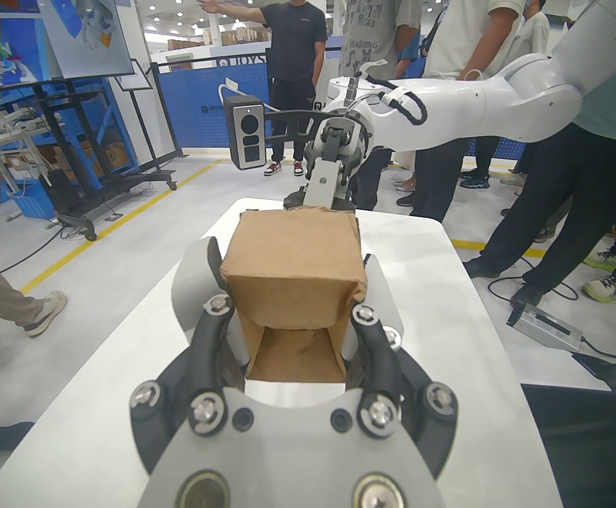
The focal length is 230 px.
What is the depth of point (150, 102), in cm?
272.1
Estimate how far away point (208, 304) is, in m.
0.085
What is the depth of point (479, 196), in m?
2.046
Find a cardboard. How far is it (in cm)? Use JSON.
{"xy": [294, 272], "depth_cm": 9.5}
